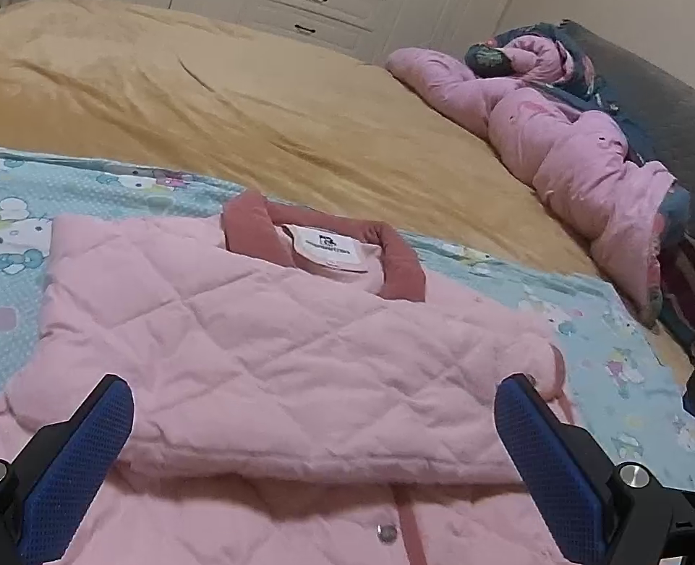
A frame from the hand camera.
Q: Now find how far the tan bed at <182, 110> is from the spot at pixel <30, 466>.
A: 699 millimeters.
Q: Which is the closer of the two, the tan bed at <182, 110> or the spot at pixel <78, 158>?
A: The spot at pixel <78, 158>.
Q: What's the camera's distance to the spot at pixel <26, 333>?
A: 279 millimeters.
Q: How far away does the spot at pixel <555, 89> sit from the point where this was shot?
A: 1266 millimeters.
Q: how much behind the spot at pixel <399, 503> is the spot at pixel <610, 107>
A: 1045 millimeters.
